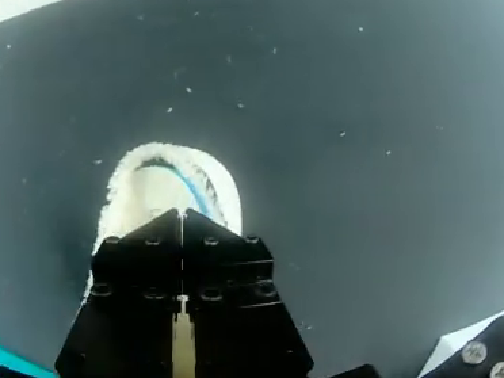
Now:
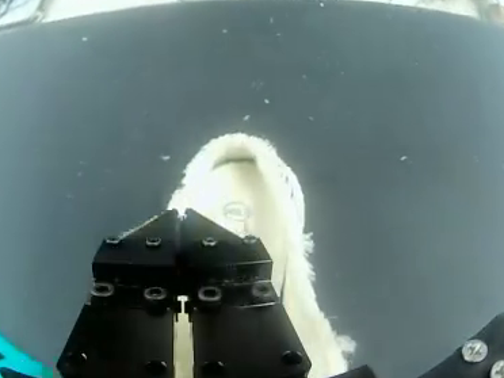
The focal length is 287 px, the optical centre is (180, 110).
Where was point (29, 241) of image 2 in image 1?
[2, 255]
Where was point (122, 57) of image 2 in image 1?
[46, 60]
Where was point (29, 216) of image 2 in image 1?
out of view
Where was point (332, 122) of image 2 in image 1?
[266, 104]
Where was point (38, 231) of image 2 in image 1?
[8, 244]
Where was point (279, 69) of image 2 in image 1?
[203, 53]
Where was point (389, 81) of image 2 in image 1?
[329, 52]
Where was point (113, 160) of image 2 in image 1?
[54, 169]
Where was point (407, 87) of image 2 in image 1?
[350, 56]
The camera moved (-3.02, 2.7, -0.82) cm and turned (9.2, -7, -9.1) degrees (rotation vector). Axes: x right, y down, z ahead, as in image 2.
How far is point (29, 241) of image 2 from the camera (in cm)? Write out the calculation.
Match in image 1: (2, 255)
Lens distortion: too large to triangulate
Estimated depth ≈ 22.5 cm
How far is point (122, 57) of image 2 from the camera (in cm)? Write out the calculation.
Match in image 1: (46, 60)
Lens distortion: too large to triangulate
Estimated depth ≈ 25.3 cm
